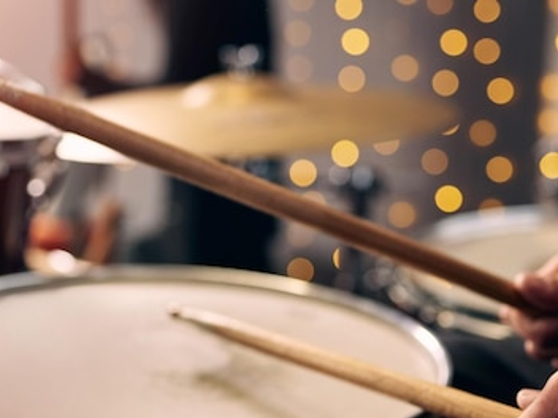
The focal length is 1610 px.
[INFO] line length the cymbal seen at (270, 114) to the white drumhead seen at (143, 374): 59cm
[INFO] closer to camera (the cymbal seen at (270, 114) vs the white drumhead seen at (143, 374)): the white drumhead
